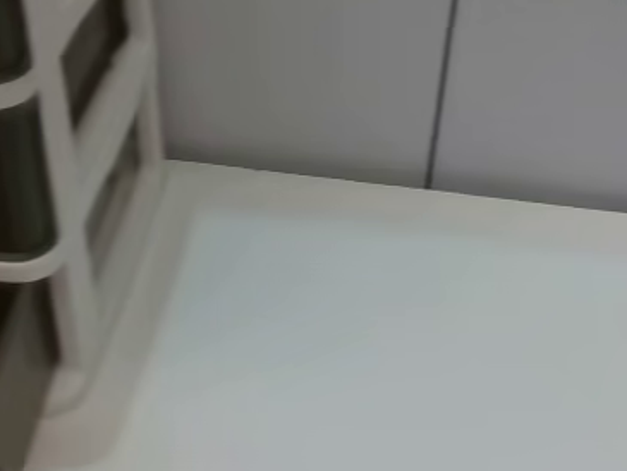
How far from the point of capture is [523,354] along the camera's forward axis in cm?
60.9

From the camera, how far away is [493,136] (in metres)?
0.740

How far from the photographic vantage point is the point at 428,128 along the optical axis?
2.425 ft

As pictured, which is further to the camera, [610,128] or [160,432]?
[610,128]

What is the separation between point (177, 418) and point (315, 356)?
88 mm

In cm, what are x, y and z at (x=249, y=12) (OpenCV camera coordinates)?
(-4.1, -14.5, 69.5)

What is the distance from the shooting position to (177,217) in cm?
68.0

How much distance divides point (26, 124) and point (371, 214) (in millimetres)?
296

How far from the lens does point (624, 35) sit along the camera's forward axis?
0.685 m

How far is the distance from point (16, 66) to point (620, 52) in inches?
16.32

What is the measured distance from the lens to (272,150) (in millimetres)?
761

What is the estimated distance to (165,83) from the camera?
733 mm

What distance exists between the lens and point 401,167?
0.762m

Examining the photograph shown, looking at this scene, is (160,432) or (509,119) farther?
(509,119)

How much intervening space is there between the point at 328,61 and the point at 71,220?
0.880ft

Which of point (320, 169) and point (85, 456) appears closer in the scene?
point (85, 456)

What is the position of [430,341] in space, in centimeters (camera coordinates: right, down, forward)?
(6.9, 6.2, 61.2)

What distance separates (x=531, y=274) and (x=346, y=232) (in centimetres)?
12.3

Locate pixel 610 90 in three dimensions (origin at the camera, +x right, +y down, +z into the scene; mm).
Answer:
(202, -98, 710)

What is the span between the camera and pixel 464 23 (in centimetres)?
68.7

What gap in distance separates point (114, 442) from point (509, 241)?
29.6 cm
